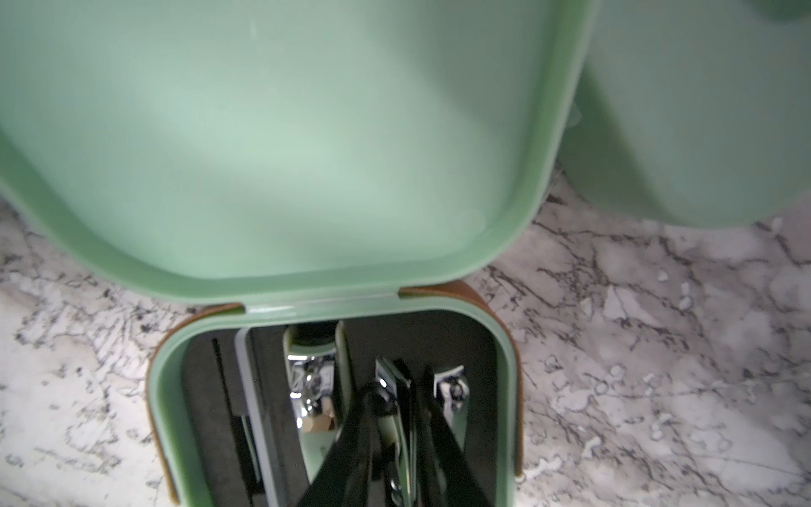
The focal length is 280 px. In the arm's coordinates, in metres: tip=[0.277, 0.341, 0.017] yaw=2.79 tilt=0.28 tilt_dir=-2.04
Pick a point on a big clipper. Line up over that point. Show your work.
Big clipper: pixel (313, 396)
Spot straight below the gripper: (397, 393)
Error right in the picture ≈ -0.026 m
Error up in the picture ≈ 0.010 m
Picture right, in the arm's axes = (cos(yaw), sin(yaw)) = (cos(2.79), sin(2.79)) = (-0.939, 0.344)
Picture up, in the arm's axes = (-sin(yaw), cos(yaw)) = (-0.344, -0.939)
Move = error right × picture right + error up × picture up = -0.026 × (-0.939, 0.344) + 0.010 × (-0.344, -0.939) = (0.021, -0.018) m
Goal = tip + move = (0.277, 0.341) + (0.021, -0.018) = (0.298, 0.323) m
Distance to move = √(0.021² + (-0.018)²) = 0.028 m
Already lined up (within 0.02 m)? 0.028 ≥ 0.02, so no
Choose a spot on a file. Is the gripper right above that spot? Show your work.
File: pixel (252, 396)
Spot straight below the gripper: (397, 393)
Error right in the picture ≈ -0.045 m
Error up in the picture ≈ 0.009 m
Picture right, in the arm's axes = (cos(yaw), sin(yaw)) = (cos(2.79), sin(2.79)) = (-0.939, 0.344)
Picture up, in the arm's axes = (-sin(yaw), cos(yaw)) = (-0.344, -0.939)
Move = error right × picture right + error up × picture up = -0.045 × (-0.939, 0.344) + 0.009 × (-0.344, -0.939) = (0.039, -0.024) m
Goal = tip + move = (0.277, 0.341) + (0.039, -0.024) = (0.316, 0.317) m
Distance to move = √(0.039² + (-0.024)²) = 0.046 m
Lined up (within 0.02 m)? 0.046 ≥ 0.02, so no
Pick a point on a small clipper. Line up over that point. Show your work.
Small clipper: pixel (453, 396)
Spot straight below the gripper: (397, 393)
Error right in the picture ≈ 0.018 m
Error up in the picture ≈ 0.006 m
Picture right, in the arm's axes = (cos(yaw), sin(yaw)) = (cos(2.79), sin(2.79)) = (-0.939, 0.344)
Picture up, in the arm's axes = (-sin(yaw), cos(yaw)) = (-0.344, -0.939)
Move = error right × picture right + error up × picture up = 0.018 × (-0.939, 0.344) + 0.006 × (-0.344, -0.939) = (-0.019, 0.001) m
Goal = tip + move = (0.277, 0.341) + (-0.019, 0.001) = (0.258, 0.342) m
Distance to move = √((-0.019)² + 0.001²) = 0.019 m
Already lined up (within 0.02 m)? 0.019 < 0.02, so yes
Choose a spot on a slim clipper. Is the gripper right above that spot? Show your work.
Slim clipper: pixel (389, 377)
Spot straight below the gripper: (397, 393)
Error right in the picture ≈ -0.003 m
Error up in the picture ≈ 0.014 m
Picture right, in the arm's axes = (cos(yaw), sin(yaw)) = (cos(2.79), sin(2.79)) = (-0.939, 0.344)
Picture up, in the arm's axes = (-sin(yaw), cos(yaw)) = (-0.344, -0.939)
Move = error right × picture right + error up × picture up = -0.003 × (-0.939, 0.344) + 0.014 × (-0.344, -0.939) = (-0.002, -0.014) m
Goal = tip + move = (0.277, 0.341) + (-0.002, -0.014) = (0.275, 0.327) m
Distance to move = √((-0.002)² + (-0.014)²) = 0.014 m
Lined up (within 0.02 m)? 0.014 < 0.02, so yes
